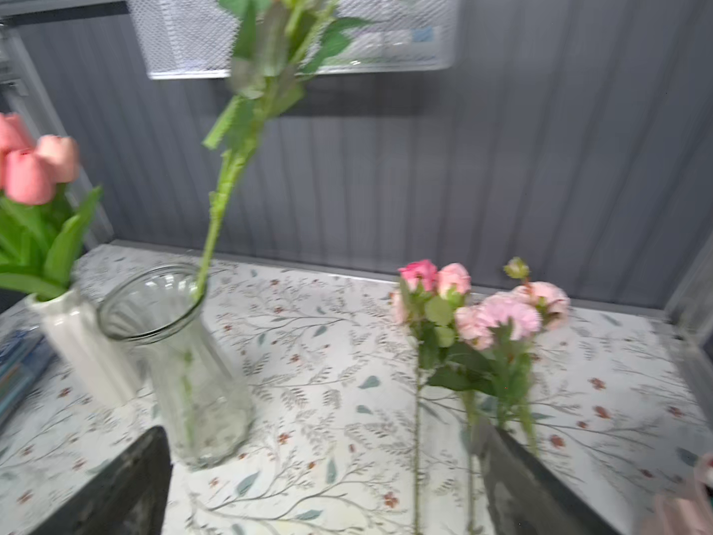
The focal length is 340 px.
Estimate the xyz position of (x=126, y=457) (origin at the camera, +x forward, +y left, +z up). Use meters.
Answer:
(0.077, 0.055, -0.042)

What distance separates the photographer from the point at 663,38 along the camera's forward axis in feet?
1.269

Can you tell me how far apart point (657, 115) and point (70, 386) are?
2.813 feet

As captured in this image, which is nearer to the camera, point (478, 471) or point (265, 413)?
point (478, 471)

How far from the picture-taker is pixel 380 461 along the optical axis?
1.298 feet

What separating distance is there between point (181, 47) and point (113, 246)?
558 mm

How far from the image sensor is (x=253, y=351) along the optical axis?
51.9cm

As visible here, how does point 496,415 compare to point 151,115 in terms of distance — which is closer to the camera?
point 496,415

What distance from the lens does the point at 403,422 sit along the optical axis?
0.430 metres

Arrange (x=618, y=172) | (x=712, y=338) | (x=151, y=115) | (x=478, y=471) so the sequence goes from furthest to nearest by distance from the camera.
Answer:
(x=151, y=115) > (x=712, y=338) > (x=618, y=172) > (x=478, y=471)

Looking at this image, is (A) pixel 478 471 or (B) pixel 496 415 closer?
(A) pixel 478 471

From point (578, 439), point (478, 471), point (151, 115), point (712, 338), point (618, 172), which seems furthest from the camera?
point (151, 115)

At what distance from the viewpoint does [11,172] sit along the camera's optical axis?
0.261m

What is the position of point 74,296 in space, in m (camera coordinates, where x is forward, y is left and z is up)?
(0.360, 0.324, -0.031)

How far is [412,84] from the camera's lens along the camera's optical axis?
1.532ft

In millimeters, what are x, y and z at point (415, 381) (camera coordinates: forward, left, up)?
(474, -79, -144)

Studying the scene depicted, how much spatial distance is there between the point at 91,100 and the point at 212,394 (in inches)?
23.77

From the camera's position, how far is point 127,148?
62.9 cm

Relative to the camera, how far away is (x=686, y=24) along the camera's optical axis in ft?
1.238

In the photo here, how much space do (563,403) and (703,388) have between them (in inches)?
7.08

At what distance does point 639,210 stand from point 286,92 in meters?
0.516

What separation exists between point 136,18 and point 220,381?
0.436 meters

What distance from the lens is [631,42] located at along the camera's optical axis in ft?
1.290
